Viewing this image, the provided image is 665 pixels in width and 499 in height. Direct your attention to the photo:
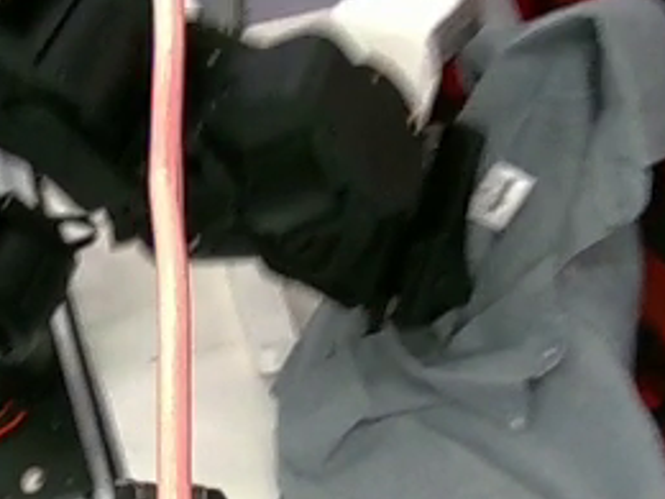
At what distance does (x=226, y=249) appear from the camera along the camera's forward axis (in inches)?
16.09

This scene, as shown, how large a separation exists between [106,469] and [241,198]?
0.961 feet

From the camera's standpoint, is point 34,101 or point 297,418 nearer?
point 34,101

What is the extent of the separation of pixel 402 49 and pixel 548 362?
18.7 centimetres

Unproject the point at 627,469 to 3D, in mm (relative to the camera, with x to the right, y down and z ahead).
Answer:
(153, 116, 540)

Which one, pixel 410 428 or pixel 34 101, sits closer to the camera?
pixel 34 101

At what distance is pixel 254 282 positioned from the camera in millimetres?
678

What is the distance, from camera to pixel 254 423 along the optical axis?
632 millimetres

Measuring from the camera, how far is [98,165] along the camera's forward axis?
0.36 meters

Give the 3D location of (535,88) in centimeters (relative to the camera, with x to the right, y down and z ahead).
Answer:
(9.3, -7.4, 50.1)

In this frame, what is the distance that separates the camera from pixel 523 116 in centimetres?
50.6

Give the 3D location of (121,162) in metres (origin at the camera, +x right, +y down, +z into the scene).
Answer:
(-0.078, -0.032, 0.368)

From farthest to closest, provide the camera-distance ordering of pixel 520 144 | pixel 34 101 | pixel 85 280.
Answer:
pixel 85 280 → pixel 520 144 → pixel 34 101

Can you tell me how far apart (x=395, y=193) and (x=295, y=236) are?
41mm

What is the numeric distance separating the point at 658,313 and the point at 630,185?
119mm

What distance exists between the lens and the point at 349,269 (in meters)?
0.46

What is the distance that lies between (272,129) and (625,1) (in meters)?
0.20

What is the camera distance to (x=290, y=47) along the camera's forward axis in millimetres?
361

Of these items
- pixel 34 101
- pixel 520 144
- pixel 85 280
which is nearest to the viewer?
pixel 34 101

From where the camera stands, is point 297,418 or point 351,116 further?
point 297,418

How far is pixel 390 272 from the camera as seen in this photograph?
18.89 inches

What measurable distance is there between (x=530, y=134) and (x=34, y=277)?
0.26 meters

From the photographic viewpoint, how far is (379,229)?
45.8 cm
